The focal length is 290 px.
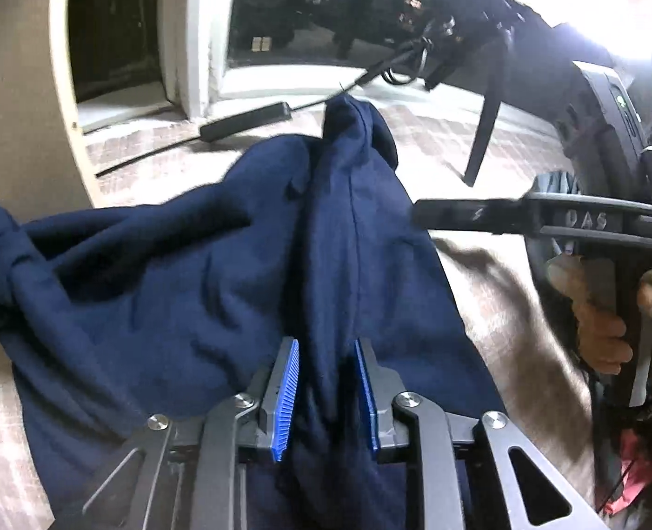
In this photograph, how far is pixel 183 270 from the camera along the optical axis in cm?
14.1

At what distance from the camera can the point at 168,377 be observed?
0.12m

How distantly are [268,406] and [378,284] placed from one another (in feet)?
0.28

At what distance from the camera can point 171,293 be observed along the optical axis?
0.445 ft

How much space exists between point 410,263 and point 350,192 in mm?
55

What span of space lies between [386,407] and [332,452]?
55 mm

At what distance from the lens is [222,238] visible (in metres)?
0.15

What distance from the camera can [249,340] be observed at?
0.436 feet

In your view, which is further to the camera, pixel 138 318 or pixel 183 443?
pixel 138 318

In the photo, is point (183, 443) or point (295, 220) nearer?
point (183, 443)

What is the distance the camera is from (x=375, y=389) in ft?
0.28

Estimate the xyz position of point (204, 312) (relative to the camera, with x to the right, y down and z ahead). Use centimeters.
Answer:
(-6.2, 2.4, 13.5)

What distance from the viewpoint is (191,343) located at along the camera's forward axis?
0.414 ft

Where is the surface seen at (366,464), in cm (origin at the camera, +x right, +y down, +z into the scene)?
(1.8, 9.0, 10.5)

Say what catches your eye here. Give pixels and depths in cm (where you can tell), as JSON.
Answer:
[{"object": "pale plaid cover", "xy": [429, 141]}, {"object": "black tripod leg", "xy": [483, 141]}, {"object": "cable", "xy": [243, 122]}, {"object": "navy blue garment", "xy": [169, 281], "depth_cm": 13.8}]

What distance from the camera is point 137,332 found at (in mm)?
124

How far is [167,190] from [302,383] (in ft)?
0.55
